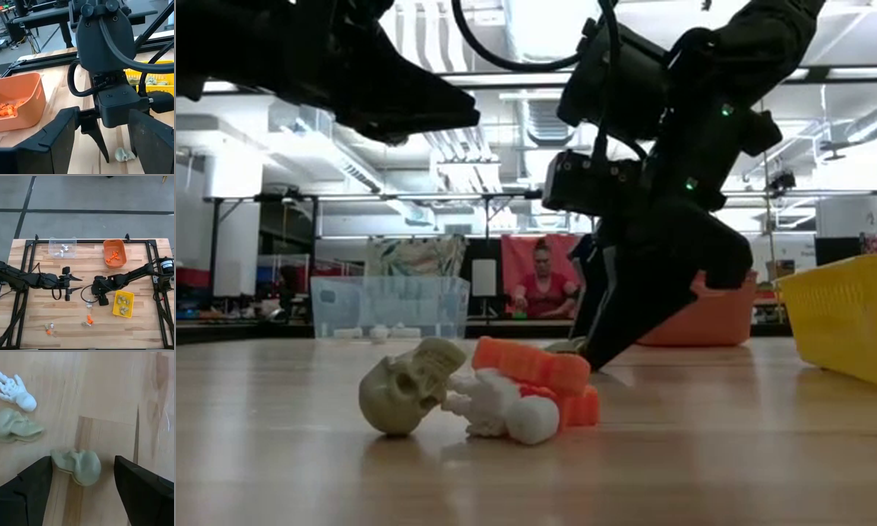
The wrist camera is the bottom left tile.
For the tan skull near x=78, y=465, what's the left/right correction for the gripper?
Left 0.6 cm
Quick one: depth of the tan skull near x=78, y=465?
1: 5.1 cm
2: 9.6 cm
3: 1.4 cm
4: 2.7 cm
2
